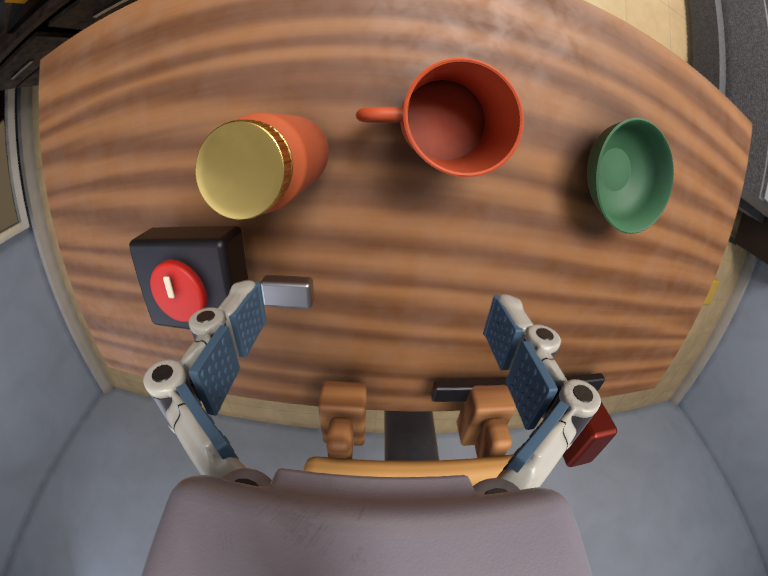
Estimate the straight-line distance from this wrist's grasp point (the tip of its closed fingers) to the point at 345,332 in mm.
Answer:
257

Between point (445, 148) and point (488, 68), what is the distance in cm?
10.6

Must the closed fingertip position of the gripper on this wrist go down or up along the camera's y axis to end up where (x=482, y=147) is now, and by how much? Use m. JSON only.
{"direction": "up", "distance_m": 0.139}

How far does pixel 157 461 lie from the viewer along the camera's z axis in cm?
127.0

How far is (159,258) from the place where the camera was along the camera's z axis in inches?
9.94

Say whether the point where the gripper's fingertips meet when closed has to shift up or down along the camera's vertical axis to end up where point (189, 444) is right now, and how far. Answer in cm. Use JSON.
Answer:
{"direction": "down", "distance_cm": 3.3}

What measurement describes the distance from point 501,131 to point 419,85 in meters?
0.08

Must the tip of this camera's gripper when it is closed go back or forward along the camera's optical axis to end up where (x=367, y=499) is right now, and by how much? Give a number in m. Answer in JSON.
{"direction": "back", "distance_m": 0.095}

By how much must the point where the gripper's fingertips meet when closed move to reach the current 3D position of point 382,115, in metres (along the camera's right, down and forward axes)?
(0.002, -0.134, 0.059)

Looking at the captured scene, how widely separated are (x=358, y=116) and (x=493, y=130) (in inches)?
4.82

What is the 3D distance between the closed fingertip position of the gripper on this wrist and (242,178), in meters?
0.12

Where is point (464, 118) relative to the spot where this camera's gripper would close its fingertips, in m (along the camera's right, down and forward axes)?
(0.081, -0.172, 0.118)

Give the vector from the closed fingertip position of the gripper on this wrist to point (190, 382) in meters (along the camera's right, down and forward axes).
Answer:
(-0.063, 0.023, -0.052)

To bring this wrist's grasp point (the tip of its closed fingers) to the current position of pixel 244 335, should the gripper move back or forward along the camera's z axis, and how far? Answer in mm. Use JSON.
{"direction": "back", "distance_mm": 24}

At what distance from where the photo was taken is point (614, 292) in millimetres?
361

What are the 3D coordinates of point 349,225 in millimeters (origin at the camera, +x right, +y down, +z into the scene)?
(-36, -66, 319)

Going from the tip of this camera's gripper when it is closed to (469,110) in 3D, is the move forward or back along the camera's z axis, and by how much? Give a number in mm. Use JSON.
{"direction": "forward", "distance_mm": 114}

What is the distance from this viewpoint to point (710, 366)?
4.742 ft

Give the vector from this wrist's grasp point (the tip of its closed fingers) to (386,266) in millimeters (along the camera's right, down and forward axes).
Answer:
(6, -33, 203)

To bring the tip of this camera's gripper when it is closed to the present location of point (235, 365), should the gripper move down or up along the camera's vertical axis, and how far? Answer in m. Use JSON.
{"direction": "down", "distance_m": 0.021}
